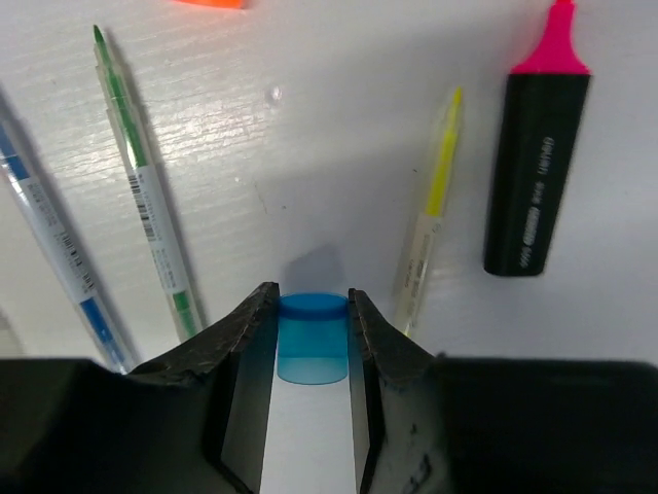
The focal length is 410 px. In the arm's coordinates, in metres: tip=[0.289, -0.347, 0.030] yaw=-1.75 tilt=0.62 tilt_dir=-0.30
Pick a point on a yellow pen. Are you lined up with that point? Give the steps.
Yellow pen: pixel (428, 221)
Where the gripper would land if it went straight down: (311, 282)
Offset right in the picture ≈ 0.045 m
Offset up in the picture ≈ 0.025 m
Picture right, in the arm's axes = (cos(yaw), sin(yaw)) = (cos(-1.75), sin(-1.75)) = (-0.178, -0.984)
Picture up, in the arm's axes = (-sin(yaw), cos(yaw)) = (0.984, -0.178)
Move = offset right × picture right + offset up × picture up = 0.045 × (-0.178, -0.984) + 0.025 × (0.984, -0.178) = (0.017, -0.049) m
Goal = tip + move = (0.289, -0.347) + (0.017, -0.049) = (0.306, -0.396) m
Distance to move = √(0.017² + (-0.049)²) = 0.052 m
Lined up (within 0.02 m)? 0.052 ≥ 0.02, so no
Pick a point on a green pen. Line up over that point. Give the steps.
Green pen: pixel (121, 110)
Where the gripper would land if it went straight down: (311, 282)
Offset right in the picture ≈ -0.066 m
Offset up in the picture ≈ 0.065 m
Picture right, in the arm's axes = (cos(yaw), sin(yaw)) = (cos(-1.75), sin(-1.75)) = (-0.178, -0.984)
Picture up, in the arm's axes = (-sin(yaw), cos(yaw)) = (0.984, -0.178)
Move = offset right × picture right + offset up × picture up = -0.066 × (-0.178, -0.984) + 0.065 × (0.984, -0.178) = (0.076, 0.053) m
Goal = tip + move = (0.289, -0.347) + (0.076, 0.053) = (0.365, -0.294) m
Distance to move = √(0.076² + 0.053²) = 0.093 m
Already lined up (within 0.02 m)? 0.093 ≥ 0.02, so no
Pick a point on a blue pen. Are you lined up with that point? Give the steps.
Blue pen: pixel (63, 252)
Where the gripper would land if it went straight down: (311, 282)
Offset right in the picture ≈ -0.095 m
Offset up in the picture ≈ 0.013 m
Picture right, in the arm's axes = (cos(yaw), sin(yaw)) = (cos(-1.75), sin(-1.75)) = (-0.178, -0.984)
Picture up, in the arm's axes = (-sin(yaw), cos(yaw)) = (0.984, -0.178)
Move = offset right × picture right + offset up × picture up = -0.095 × (-0.178, -0.984) + 0.013 × (0.984, -0.178) = (0.030, 0.091) m
Goal = tip + move = (0.289, -0.347) + (0.030, 0.091) = (0.319, -0.256) m
Distance to move = √(0.030² + 0.091²) = 0.096 m
Lined up (within 0.02 m)? 0.096 ≥ 0.02, so no
